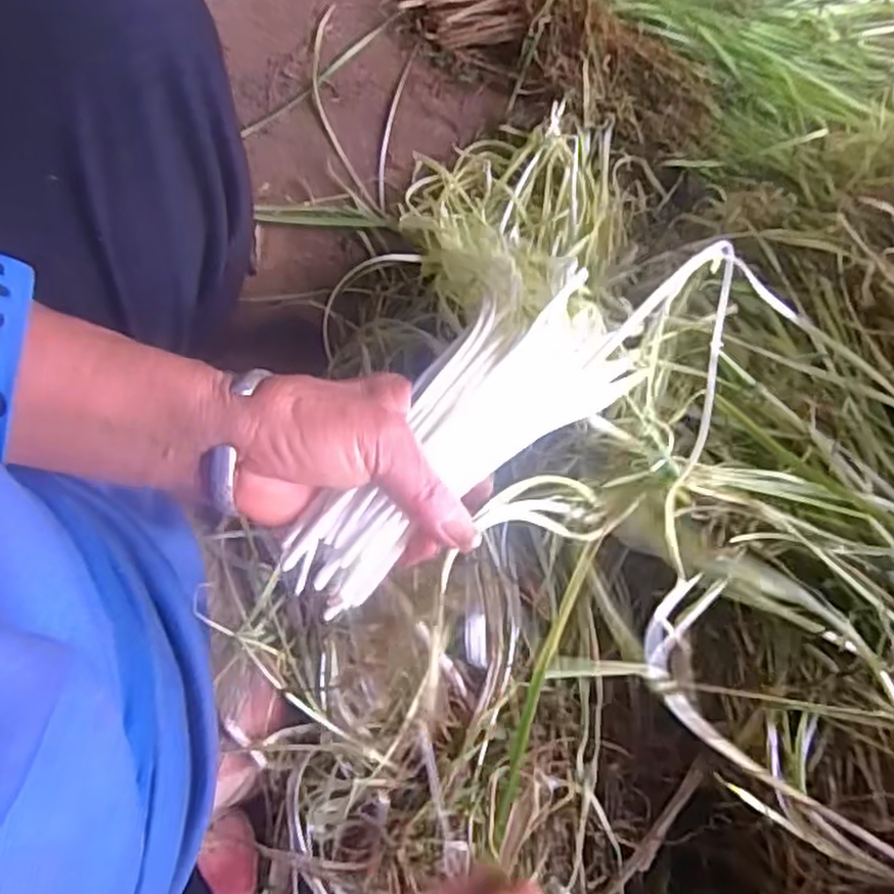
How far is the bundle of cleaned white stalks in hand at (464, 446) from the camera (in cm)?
37.3
